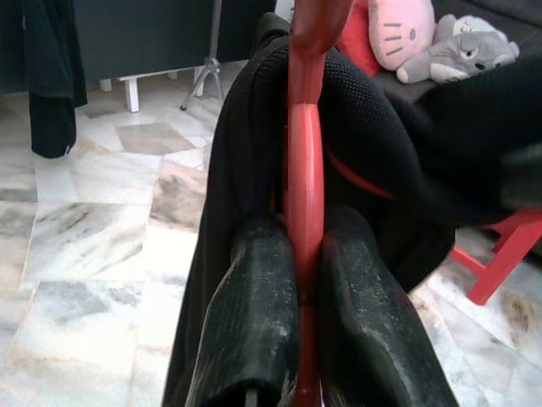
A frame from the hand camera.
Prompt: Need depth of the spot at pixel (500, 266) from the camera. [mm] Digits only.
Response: 1121

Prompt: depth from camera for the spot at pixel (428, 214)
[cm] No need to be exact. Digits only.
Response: 11

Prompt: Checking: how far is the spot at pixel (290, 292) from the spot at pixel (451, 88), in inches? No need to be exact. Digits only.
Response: 3

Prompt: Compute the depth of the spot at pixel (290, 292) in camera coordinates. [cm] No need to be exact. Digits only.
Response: 6

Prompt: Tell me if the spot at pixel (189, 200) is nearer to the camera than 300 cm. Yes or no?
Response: Yes.

